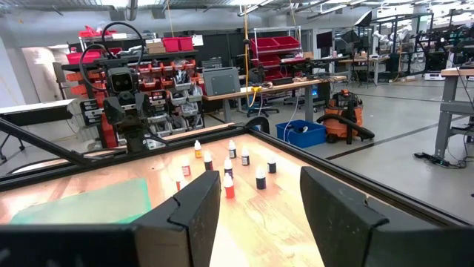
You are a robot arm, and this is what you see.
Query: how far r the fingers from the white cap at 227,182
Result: 351 mm
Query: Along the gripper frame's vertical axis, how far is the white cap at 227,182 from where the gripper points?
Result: down by 188 mm
